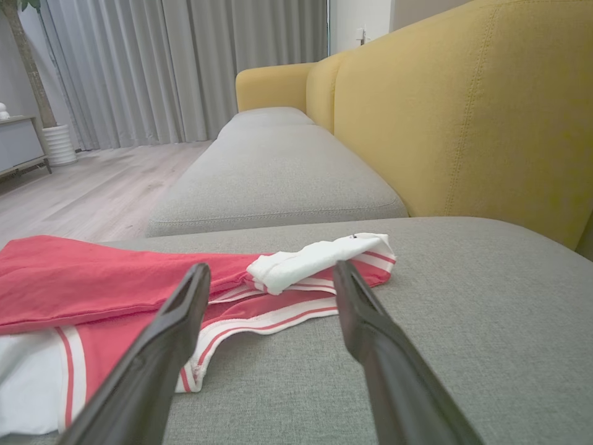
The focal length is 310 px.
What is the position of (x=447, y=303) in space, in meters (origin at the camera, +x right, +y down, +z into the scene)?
(0.130, 0.070, 0.270)

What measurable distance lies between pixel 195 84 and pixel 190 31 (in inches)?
19.62

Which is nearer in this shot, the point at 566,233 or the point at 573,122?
the point at 573,122

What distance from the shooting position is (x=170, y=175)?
2233mm

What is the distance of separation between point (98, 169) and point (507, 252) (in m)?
3.03

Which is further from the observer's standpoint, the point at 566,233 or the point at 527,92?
the point at 566,233

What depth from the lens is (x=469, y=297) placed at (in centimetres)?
27.8

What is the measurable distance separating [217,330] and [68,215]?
6.050 ft

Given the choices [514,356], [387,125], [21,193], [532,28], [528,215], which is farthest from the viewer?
[21,193]

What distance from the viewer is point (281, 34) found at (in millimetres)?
3353

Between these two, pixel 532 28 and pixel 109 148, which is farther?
pixel 109 148

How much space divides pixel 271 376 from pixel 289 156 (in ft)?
2.39

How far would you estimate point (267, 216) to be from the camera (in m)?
0.59

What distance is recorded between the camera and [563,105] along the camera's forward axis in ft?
1.67

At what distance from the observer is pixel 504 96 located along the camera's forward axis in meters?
0.51

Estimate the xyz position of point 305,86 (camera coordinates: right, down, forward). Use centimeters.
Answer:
(7.0, -113.7, 267.3)

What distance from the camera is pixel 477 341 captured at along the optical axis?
232 mm

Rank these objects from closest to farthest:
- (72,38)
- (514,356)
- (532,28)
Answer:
(514,356) < (532,28) < (72,38)

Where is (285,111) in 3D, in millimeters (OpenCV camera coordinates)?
(-82, -797, 2279)

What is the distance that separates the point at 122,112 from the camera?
11.448 feet

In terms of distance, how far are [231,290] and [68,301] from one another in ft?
0.46

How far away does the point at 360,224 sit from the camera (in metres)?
0.45

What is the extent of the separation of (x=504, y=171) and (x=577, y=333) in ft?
1.24
